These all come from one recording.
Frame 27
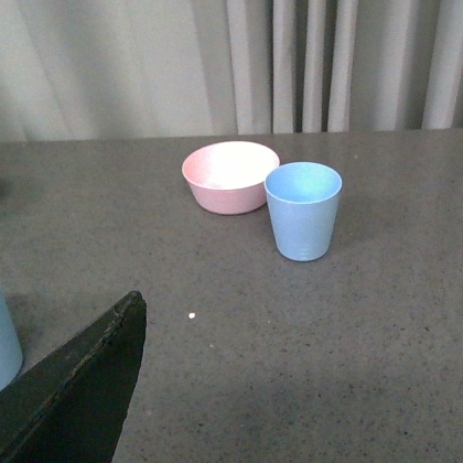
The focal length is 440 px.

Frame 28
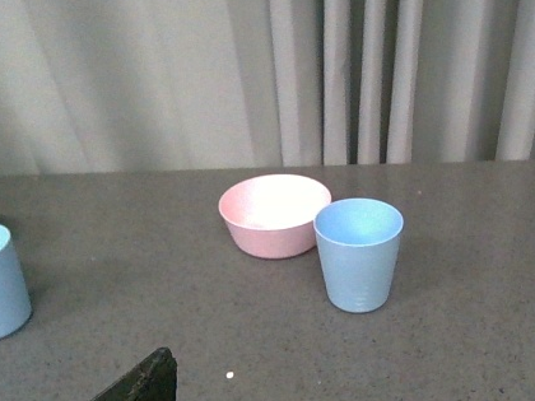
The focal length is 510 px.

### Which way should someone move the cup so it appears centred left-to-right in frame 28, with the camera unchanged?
left

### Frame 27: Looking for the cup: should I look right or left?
right

